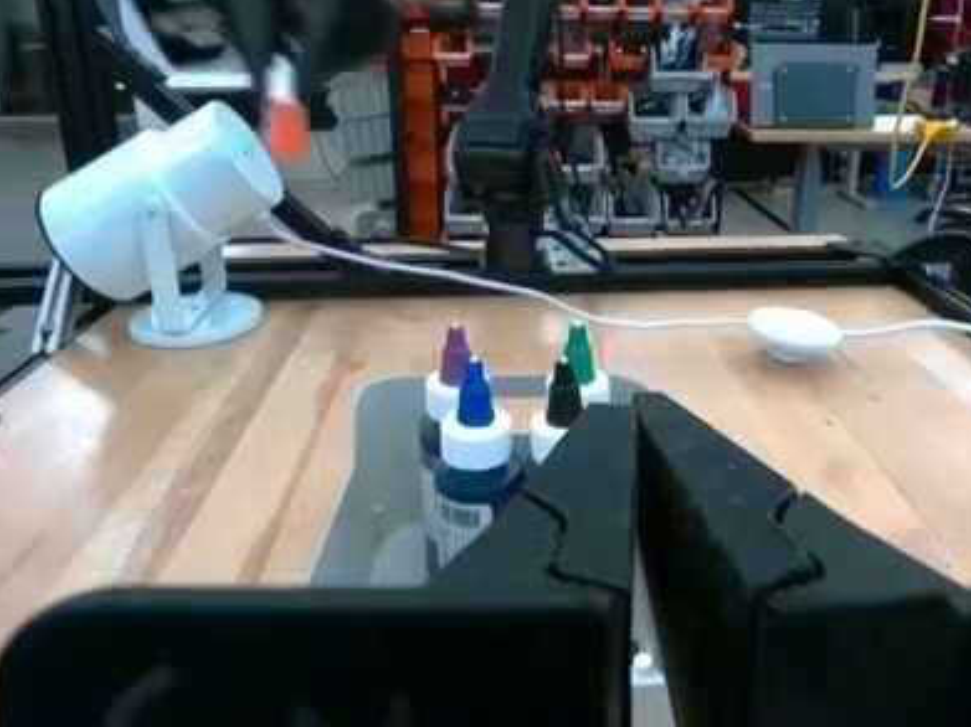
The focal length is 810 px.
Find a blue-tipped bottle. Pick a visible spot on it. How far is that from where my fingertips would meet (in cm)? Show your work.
Where the fingertips would meet: pixel (630, 422), depth ≈ 10.9 cm
Blue-tipped bottle: pixel (480, 465), depth ≈ 30.3 cm
Ahead = object depth - fingertip depth = 30.3 - 10.9 = 19.4 cm
Right of the fingertips ≈ -3.7 cm
Down from the fingertips ≈ 4.9 cm
Straight-line distance = sqrt(ahead^2 + right^2 + down^2) = sqrt(19.4^2 + (-3.7)^2 + 4.9^2) = 20.3 cm
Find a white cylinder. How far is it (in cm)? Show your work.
Position in the image: (197, 167)
Edges: (124, 142), (195, 261)
Span in pixels = sqrt((195 - 124)^2 + (261 - 142)^2) = 139 px
Physical span ≈ 10.3 cm
Distance = focal length * physical span / span in pixels = 810 * 10.3 / 139 = 60.0 cm
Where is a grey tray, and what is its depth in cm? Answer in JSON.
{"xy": [376, 552], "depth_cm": 37.2}
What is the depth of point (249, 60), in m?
0.384
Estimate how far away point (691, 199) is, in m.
2.308
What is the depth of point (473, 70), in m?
2.408
